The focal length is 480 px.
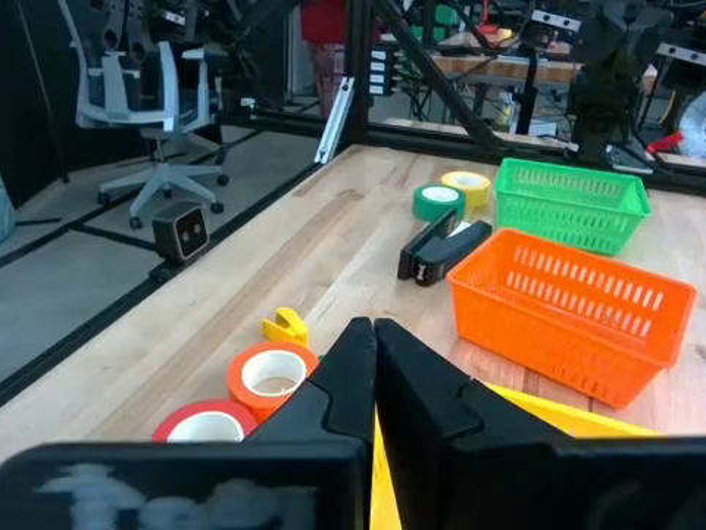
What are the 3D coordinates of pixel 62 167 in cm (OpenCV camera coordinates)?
(-157.7, -53.1, 253.8)

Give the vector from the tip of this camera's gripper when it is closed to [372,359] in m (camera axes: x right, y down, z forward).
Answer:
(-0.004, -0.001, -0.025)

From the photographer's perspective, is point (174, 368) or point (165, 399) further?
point (174, 368)

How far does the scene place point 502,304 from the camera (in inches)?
13.37

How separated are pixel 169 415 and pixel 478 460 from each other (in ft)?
0.864

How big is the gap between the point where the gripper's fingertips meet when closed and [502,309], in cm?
25.3

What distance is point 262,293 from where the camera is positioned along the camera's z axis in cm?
42.7

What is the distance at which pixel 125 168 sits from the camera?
2819mm

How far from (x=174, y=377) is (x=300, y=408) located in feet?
0.987

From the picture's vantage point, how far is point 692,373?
1.180 ft

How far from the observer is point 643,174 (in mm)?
668

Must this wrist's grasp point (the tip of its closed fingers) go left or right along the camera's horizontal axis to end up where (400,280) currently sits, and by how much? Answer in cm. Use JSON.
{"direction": "right", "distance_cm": 3.7}

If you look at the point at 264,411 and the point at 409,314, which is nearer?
the point at 264,411

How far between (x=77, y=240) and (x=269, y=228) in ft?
6.244

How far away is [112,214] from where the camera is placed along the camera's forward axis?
7.553ft

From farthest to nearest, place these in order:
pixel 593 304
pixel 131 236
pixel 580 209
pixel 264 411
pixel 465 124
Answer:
pixel 131 236
pixel 465 124
pixel 580 209
pixel 593 304
pixel 264 411

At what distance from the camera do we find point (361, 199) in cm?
60.9

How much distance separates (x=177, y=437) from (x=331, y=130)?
1.845 feet

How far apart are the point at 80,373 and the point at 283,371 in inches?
5.70

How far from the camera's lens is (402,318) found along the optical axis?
15.93 inches

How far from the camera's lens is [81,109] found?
2066mm

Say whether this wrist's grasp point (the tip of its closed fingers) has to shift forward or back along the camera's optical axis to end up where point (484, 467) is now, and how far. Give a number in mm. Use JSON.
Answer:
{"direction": "back", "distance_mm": 56}

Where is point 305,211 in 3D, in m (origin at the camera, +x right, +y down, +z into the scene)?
(-0.058, -0.064, 0.574)

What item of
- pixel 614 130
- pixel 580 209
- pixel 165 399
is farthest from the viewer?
pixel 614 130

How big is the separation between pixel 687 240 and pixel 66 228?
233.8 cm

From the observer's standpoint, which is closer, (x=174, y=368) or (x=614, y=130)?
(x=174, y=368)

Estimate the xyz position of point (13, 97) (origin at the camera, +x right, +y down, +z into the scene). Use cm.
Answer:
(-160.8, -79.2, 220.1)
